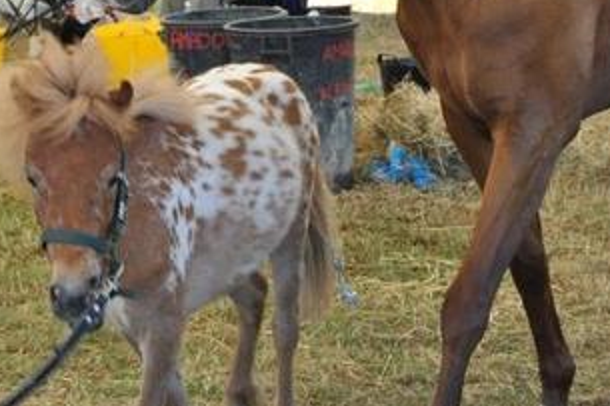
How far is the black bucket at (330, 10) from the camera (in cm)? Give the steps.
Endpoints: (308, 10), (352, 10)
True span ≈ 24.0 cm
Apparent span = 352 - 308 = 44 px
Focal length ≈ 1360 px
Distance from the camera = focal length × true span / apparent span = 1360 × 24.0 / 44 = 741.8 cm
